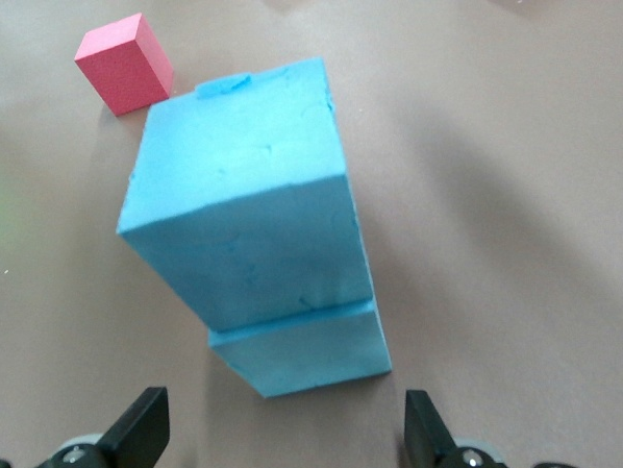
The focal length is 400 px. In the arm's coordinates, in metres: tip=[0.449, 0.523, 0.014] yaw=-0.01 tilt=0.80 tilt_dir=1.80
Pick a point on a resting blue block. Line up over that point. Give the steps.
Resting blue block: at (239, 211)
Going straight down, the gripper lands at: (308, 417)
Error right in the image ≈ 0.013 m (measured parallel to the ground, though from here the point appears left of the landing spot)
Error up in the image ≈ 0.019 m
Image right, in the arm's axes = (cos(yaw), sin(yaw)) = (cos(-0.01), sin(-0.01)) = (1.000, -0.010)
Image up, in the arm's axes = (-sin(yaw), cos(yaw)) = (0.010, 1.000)
Move = error right * image right + error up * image up = 0.013 * (1.000, -0.010) + 0.019 * (0.010, 1.000) = (0.013, 0.019) m
Target = tip + move = (0.449, 0.523) + (0.013, 0.019) = (0.462, 0.542) m
Length of the move = sqrt(0.013^2 + 0.019^2) = 0.023 m
Already lined up (within 0.02 m)? 0.023 >= 0.02, so no
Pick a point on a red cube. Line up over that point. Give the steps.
Red cube: at (121, 57)
Going straight down, the gripper lands at: (308, 417)
Error right in the image ≈ -0.158 m
Error up in the image ≈ 0.308 m
Image right, in the arm's axes = (cos(yaw), sin(yaw)) = (cos(-0.01), sin(-0.01)) = (1.000, -0.010)
Image up, in the arm's axes = (-sin(yaw), cos(yaw)) = (0.010, 1.000)
Move = error right * image right + error up * image up = -0.158 * (1.000, -0.010) + 0.308 * (0.010, 1.000) = (-0.155, 0.310) m
Target = tip + move = (0.449, 0.523) + (-0.155, 0.310) = (0.294, 0.833) m
Length of the move = sqrt((-0.155)^2 + 0.310^2) = 0.347 m
Already lined up (within 0.02 m)? 0.347 >= 0.02, so no
